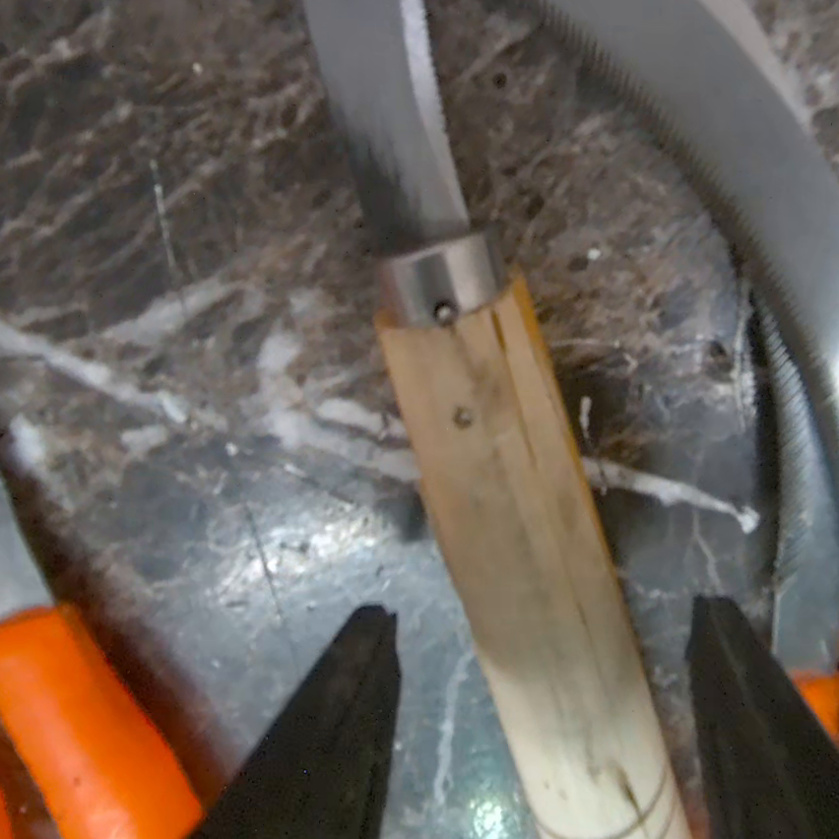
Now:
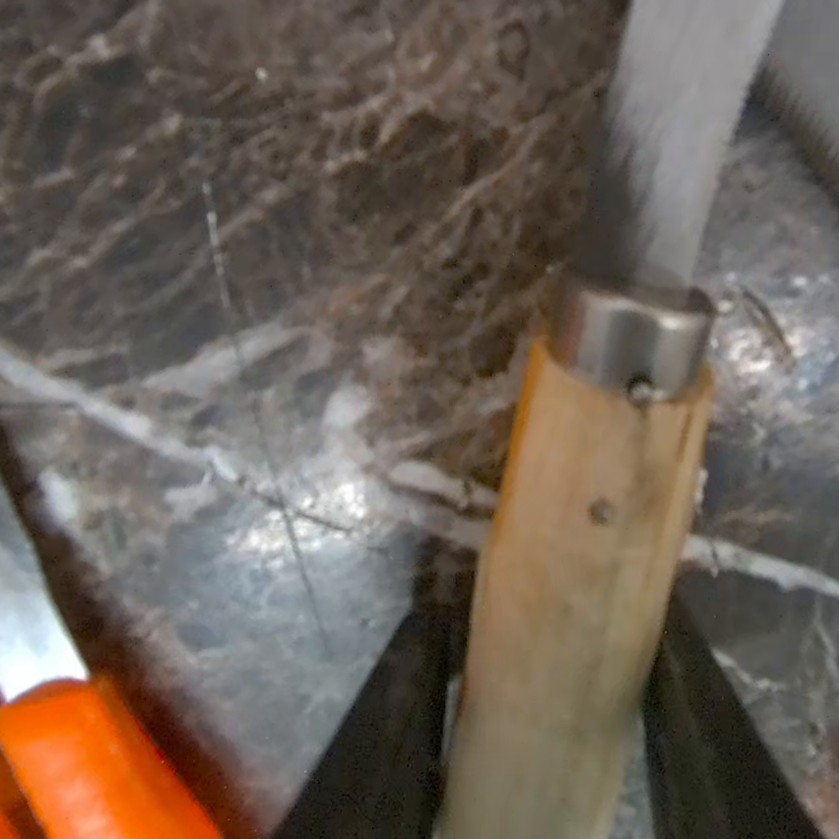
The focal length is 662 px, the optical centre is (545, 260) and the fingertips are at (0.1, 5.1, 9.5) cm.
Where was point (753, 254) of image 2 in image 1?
[613, 209]
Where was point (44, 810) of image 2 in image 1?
[13, 725]
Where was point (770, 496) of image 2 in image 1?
[645, 420]
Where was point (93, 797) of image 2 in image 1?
[56, 712]
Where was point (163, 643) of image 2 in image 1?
[121, 575]
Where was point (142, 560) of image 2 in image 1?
[101, 498]
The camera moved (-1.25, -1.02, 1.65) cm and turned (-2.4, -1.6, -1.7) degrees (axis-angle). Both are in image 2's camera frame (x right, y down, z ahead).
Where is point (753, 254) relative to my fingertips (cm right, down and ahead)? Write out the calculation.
Match in image 1: (613, 209)
Lens distortion: small
With the camera's turn undone = (613, 209) rotated by (2.4, 1.6, 1.7) degrees = (634, 183)
Disparity in x = 634 − 753 = -119 px
Pixels from centre = 634 − 545 = 89 px
Depth = (focal length × move right − pixels from centre × move ahead) / disparity = (662 × (-1.25) − 89 × 1.65) / (-119) = (-827.5 − 146.85) / (-119) = -974.35 / (-119) = 8.2 cm
Right of the camera = (x − centre x) × depth / focal length = (753 − 545) × 8.2 / 662 = 2.6 cm
Down from the camera = (y − centre y) × depth / focal length = (254 − 260) × 8.2 / 662 = -0.1 cm
From the fingertips = (right, down, depth) − fingertips = (2.6, -0.1, 8.2) − (0.1, 5.1, 9.5) = (2.5, -5.2, -1.3) cm
Would closing now pinch that exact spot? no
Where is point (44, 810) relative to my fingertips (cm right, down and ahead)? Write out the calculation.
Match in image 1: (13, 725)
Lens distortion: small
With the camera's turn undone = (13, 725) rotated by (2.4, 1.6, 1.7) degrees = (44, 661)
Disparity in y = 661 − 810 = -149 px
Pixels from centre = 661 − 260 = 401 px
Depth = (focal length × move down − pixels from centre × move ahead) / disparity = (662 × (-1.02) − 401 × 1.65) / (-149) = (-675.24 − 661.65) / (-149) = -1336.89 / (-149) = 9.0 cm
Right of the camera ≈ -6.8 cm
Down from the camera ≈ 7.0 cm
From the fingertips = (right, down, depth) − fingertips = (-6.8, 7.0, 9.0) − (0.1, 5.1, 9.5) = (-6.9, 1.9, -0.5) cm
Would closing now pinch that exact spot? no
